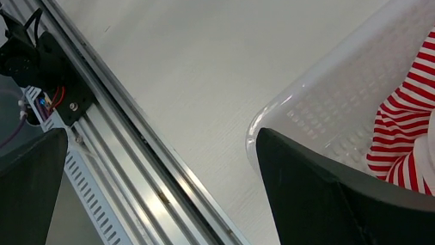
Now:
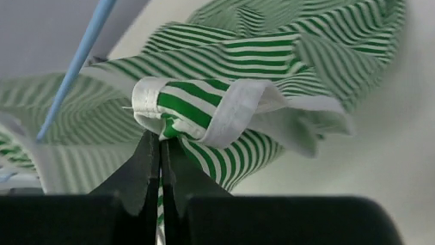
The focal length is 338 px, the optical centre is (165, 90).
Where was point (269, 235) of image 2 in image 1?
on the gripper
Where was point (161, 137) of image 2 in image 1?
moved
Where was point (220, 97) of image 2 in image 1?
out of view
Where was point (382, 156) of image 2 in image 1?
out of view
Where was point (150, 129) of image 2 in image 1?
moved
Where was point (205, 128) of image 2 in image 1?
out of view
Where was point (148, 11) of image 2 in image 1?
out of view
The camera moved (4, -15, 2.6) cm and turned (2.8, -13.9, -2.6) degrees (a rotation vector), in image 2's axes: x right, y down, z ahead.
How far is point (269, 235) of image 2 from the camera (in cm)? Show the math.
Match in image 1: it moves with the camera, so can't triangulate
Depth by eye ≈ 3.2 cm
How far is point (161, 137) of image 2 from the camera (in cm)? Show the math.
Match in image 1: it moved, so can't triangulate
Depth by eye ≈ 13.3 cm
